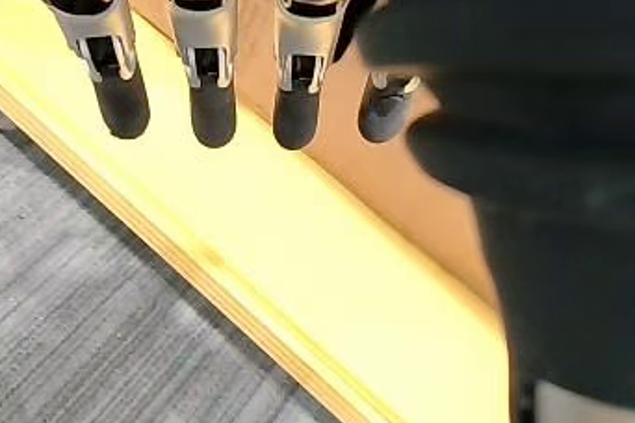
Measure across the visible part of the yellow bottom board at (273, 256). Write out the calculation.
Real size ≈ 15.4 cm
Endpoints: (224, 313), (337, 184)
Size in pixels = √((337 - 224)² + (313 - 184)²) = 171 px
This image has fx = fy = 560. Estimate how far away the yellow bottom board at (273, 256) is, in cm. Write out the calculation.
Distance = focal length × real size / size in pixels = 560 × 15.4 / 171 = 50.4 cm
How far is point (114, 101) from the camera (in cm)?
16.3
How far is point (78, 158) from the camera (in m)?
0.460
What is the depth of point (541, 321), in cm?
5.4
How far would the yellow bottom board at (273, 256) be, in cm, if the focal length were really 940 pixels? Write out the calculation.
Distance = focal length × real size / size in pixels = 940 × 15.4 / 171 = 84.7 cm
